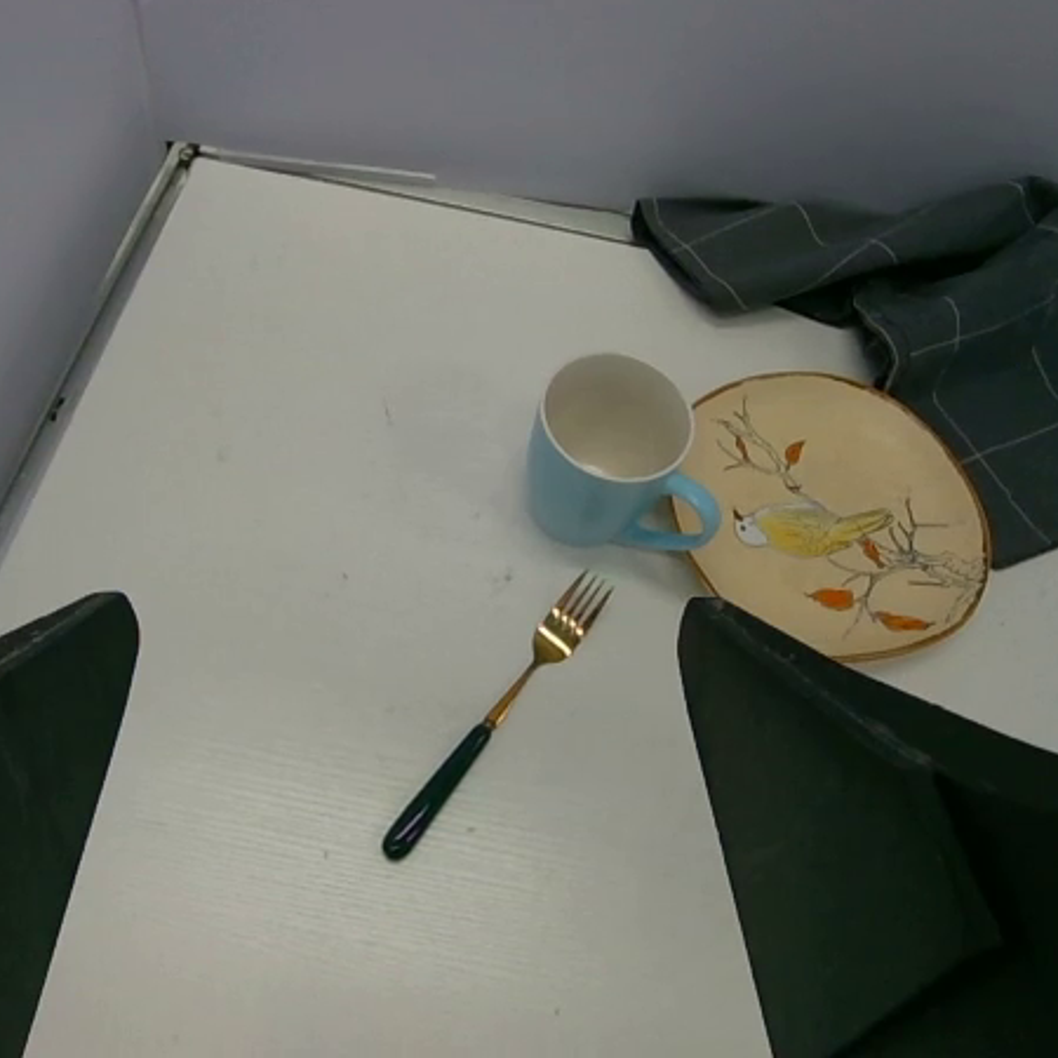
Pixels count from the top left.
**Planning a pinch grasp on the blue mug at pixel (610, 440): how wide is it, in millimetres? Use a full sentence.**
For the blue mug at pixel (610, 440), the width is 82 millimetres.

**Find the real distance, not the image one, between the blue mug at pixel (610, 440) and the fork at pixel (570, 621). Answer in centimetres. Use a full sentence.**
The direct distance between the blue mug at pixel (610, 440) and the fork at pixel (570, 621) works out to 10.9 centimetres.

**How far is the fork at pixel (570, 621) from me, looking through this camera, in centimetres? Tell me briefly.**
The depth of the fork at pixel (570, 621) is 52.5 centimetres.

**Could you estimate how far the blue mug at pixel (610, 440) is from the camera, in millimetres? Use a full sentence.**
From the viewpoint of this photo, the blue mug at pixel (610, 440) is 541 millimetres away.

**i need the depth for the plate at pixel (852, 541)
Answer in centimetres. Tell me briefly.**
The plate at pixel (852, 541) sits 55.6 centimetres from the camera.

